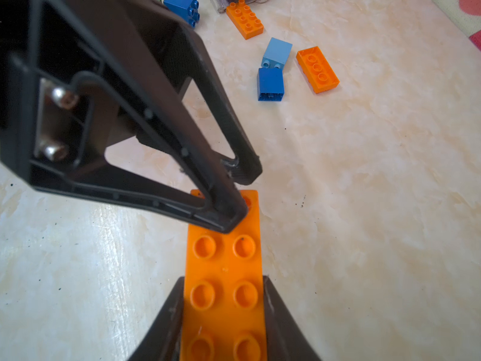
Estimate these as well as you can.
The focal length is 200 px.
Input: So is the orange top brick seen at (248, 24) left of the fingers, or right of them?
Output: right
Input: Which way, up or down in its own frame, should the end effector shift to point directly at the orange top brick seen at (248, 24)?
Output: up
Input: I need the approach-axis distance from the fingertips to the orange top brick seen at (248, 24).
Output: about 0.306 meters
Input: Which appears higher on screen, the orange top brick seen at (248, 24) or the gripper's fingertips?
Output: the orange top brick seen at (248, 24)
